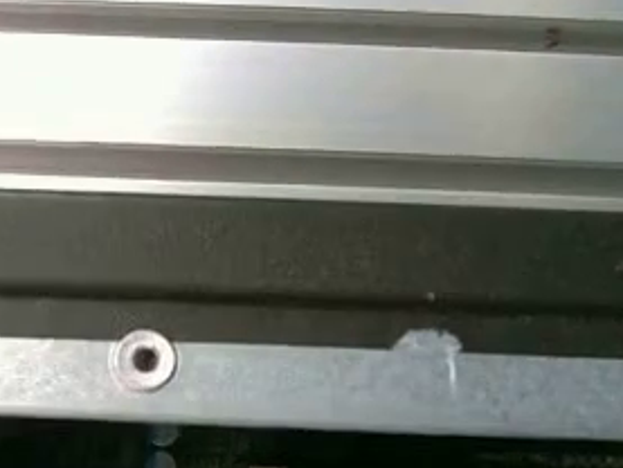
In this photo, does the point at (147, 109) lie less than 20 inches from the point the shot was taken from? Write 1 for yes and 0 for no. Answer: 1
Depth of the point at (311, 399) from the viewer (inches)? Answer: 2.8 inches.
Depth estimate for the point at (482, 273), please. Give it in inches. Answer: 2.8 inches.
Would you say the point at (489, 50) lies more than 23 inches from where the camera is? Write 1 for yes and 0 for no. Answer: 0
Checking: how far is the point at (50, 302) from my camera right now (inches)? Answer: 2.9 inches.
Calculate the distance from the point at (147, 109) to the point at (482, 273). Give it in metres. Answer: 0.202 metres.
